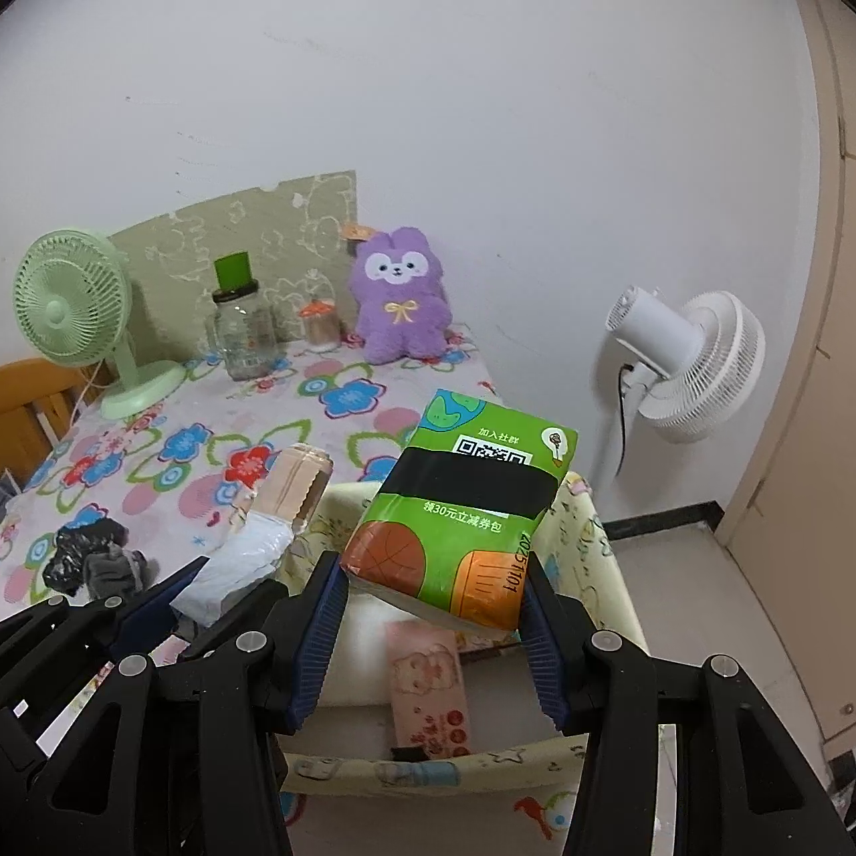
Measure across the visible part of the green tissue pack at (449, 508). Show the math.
Actual span: about 4.6 cm
Edge pixels: (380, 486), (533, 535)
Span in pixels = sqrt((533 - 380)^2 + (535 - 486)^2) = 161 px
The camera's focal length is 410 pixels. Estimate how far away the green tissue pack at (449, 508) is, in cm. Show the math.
Depth = focal length * actual span / span in pixels = 410 * 4.6 / 161 = 11.7 cm
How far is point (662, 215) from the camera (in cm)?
58.2
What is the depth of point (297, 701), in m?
0.067
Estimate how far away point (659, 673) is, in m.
0.067
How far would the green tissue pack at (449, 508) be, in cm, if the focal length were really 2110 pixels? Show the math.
Depth = focal length * actual span / span in pixels = 2110 * 4.6 / 161 = 60.3 cm
